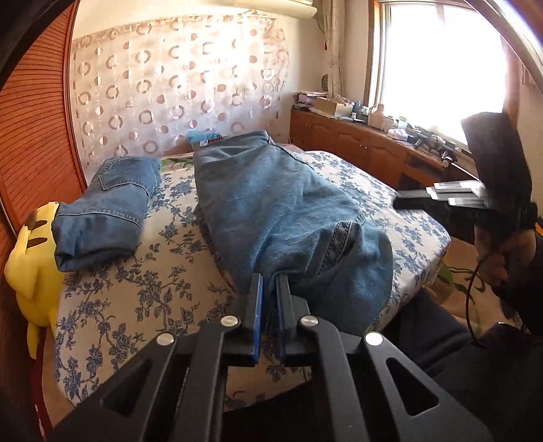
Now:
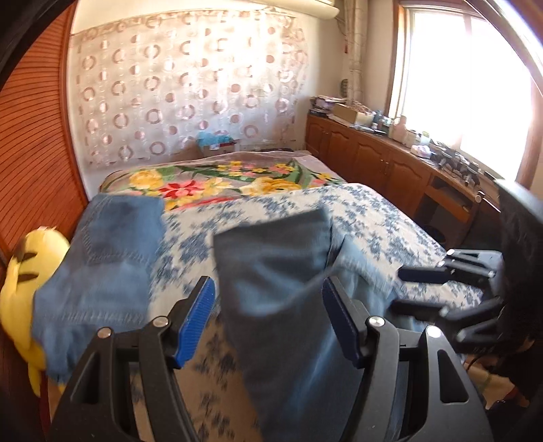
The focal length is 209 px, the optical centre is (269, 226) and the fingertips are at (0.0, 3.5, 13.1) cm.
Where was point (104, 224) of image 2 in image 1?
[115, 171]
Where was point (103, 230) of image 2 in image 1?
[115, 173]
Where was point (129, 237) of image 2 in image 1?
[135, 173]
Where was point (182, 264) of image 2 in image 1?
[171, 197]
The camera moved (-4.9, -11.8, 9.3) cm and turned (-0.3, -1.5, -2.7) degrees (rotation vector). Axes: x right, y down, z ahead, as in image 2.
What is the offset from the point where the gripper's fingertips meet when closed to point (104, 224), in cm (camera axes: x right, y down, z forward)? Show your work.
Same point in image 1: (115, 171)
Lens distortion: too large to triangulate
Depth ≈ 22.1 cm
Right of the camera ≈ -22.8 cm
Down from the camera ≈ -0.3 cm
Offset = (right, down, depth) - fingertips = (-22.8, -0.3, 22.1) - (0.0, 3.5, 13.1) = (-22.8, -3.8, 9.0) cm
If I closed now, would that point be between the fingertips? no
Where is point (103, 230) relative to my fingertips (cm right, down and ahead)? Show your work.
Same point in image 1: (115, 173)
Lens distortion: too large to triangulate
Depth ≈ 21.4 cm
Right of the camera ≈ -22.2 cm
Down from the camera ≈ 0.6 cm
Offset = (right, down, depth) - fingertips = (-22.2, 0.6, 21.4) - (0.0, 3.5, 13.1) = (-22.2, -2.9, 8.3) cm
If I closed now, would that point be between the fingertips? no
